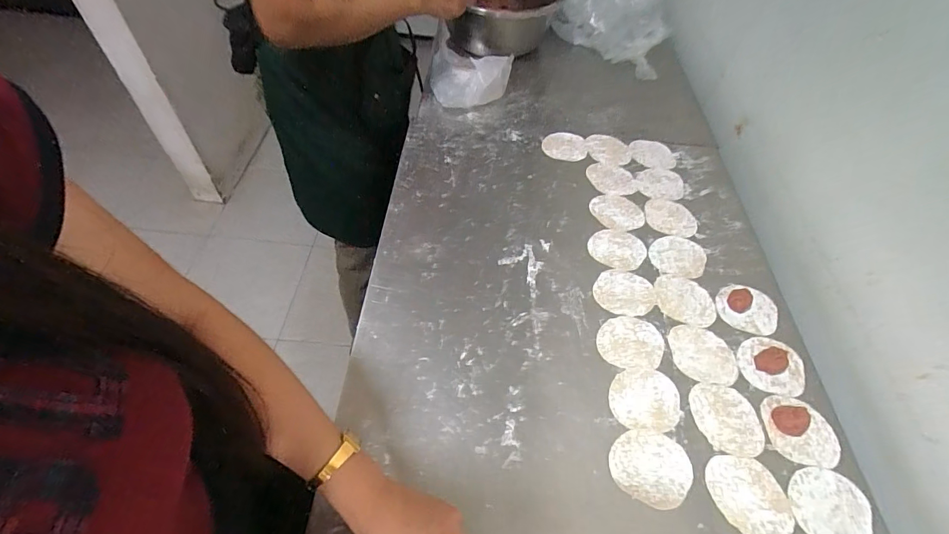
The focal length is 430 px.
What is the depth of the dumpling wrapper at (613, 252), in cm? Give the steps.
Edges: (587, 243), (646, 256)
True size ≈ 9.6 cm
Size in the image = √((646 − 587)² + (256 − 243)²) = 60 px
Depth = focal length × true size / size in the image = 430 × 9.6 / 60 = 68.8 cm
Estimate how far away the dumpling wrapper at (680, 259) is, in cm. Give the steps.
Edges: (648, 257), (706, 257)
True size ≈ 9.1 cm
Size in the image = 706 − 648 = 58 px
Depth = focal length × true size / size in the image = 430 × 9.1 / 58 = 67.5 cm
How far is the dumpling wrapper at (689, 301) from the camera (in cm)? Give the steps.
Edges: (654, 289), (716, 312)
True size ≈ 9.6 cm
Size in the image = √((716 − 654)² + (312 − 289)²) = 66 px
Depth = focal length × true size / size in the image = 430 × 9.6 / 66 = 62.5 cm
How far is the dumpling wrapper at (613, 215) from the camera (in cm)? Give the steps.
Edges: (588, 207), (644, 217)
True size ≈ 9.7 cm
Size in the image = √((644 − 588)² + (217 − 207)²) = 57 px
Depth = focal length × true size / size in the image = 430 × 9.7 / 57 = 73.2 cm
